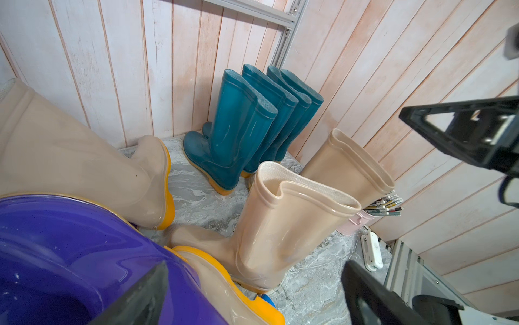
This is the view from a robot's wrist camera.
To pan the camera from the glossy dark-teal rubber boot at (220,153) toward the beige rain boot at (341,166), which way should it turn, right or left? right
For an arm entering from the left edge of the camera's view, which of the beige rain boot at (341,166) or the glossy dark-teal rubber boot at (220,153) is first in line? the glossy dark-teal rubber boot
